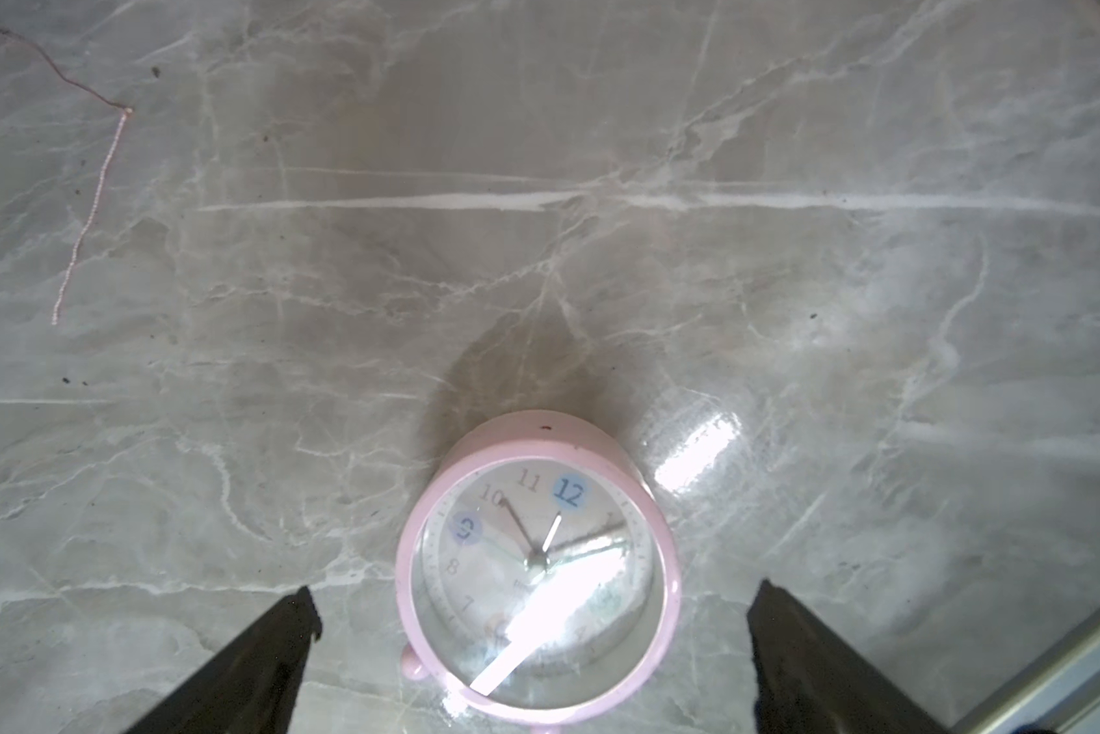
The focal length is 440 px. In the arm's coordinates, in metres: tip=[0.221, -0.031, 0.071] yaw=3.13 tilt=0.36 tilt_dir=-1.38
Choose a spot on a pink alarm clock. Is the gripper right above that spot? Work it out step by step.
Pink alarm clock: at (535, 564)
Spot straight below the gripper: (535, 524)
Gap right in the image ≈ 0.000 m
Gap up in the image ≈ -0.012 m
Image right, in the arm's axes = (cos(yaw), sin(yaw)) = (cos(3.13), sin(3.13)) = (-1.000, 0.012)
Image up, in the arm's axes = (-sin(yaw), cos(yaw)) = (-0.012, -1.000)
Move = gap right × image right + gap up × image up = 0.000 × (-1.000, 0.012) + (-0.012) × (-0.012, -1.000) = (0.000, 0.012) m
Goal = tip + move = (0.221, -0.031) + (0.000, 0.012) = (0.221, -0.019) m
Length of the move = √(0.000² + 0.012²) = 0.012 m
Lined up (within 0.02 m)? 0.012 < 0.02, so yes
